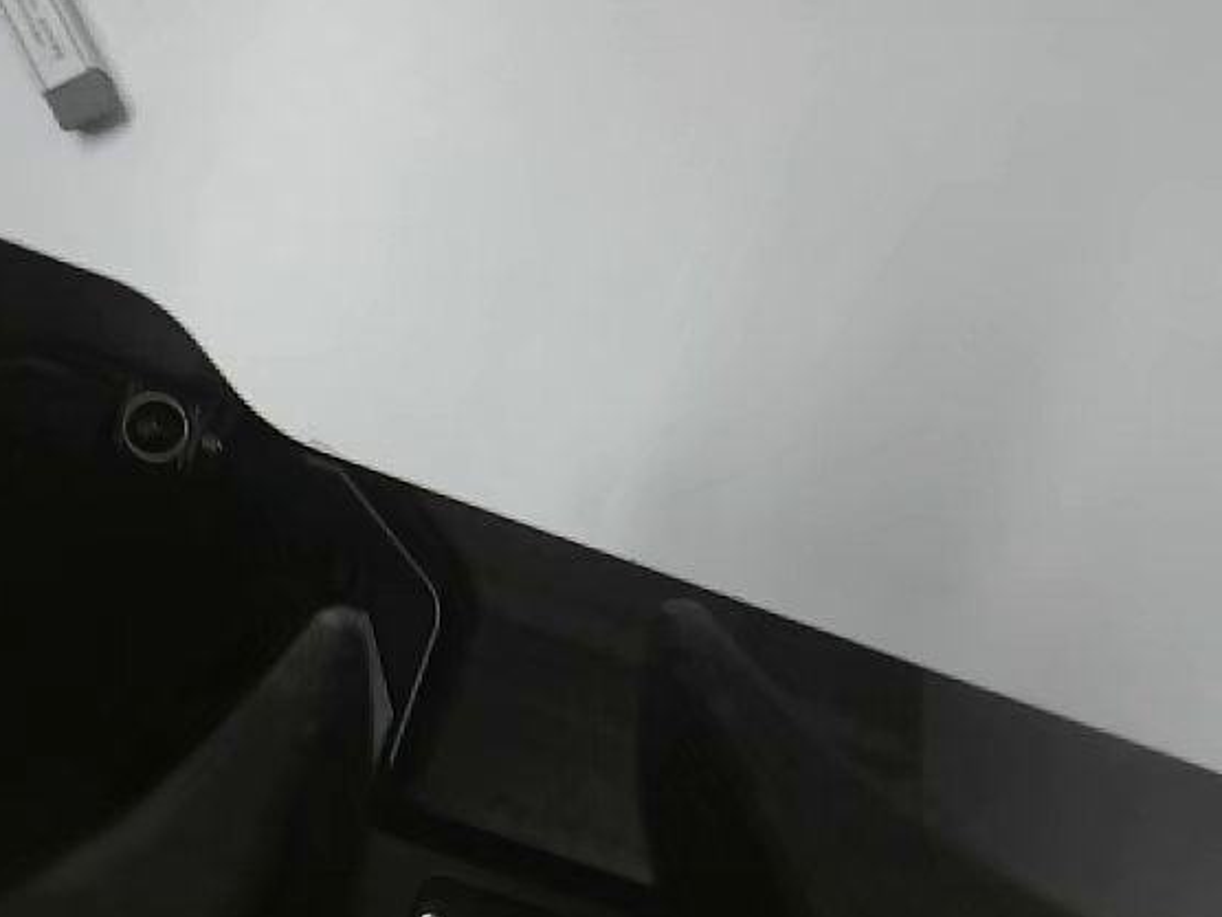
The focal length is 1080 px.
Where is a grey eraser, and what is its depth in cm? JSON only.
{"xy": [82, 93], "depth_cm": 26.1}
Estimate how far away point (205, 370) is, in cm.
28.0
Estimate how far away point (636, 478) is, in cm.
28.3
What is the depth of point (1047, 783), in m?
0.292
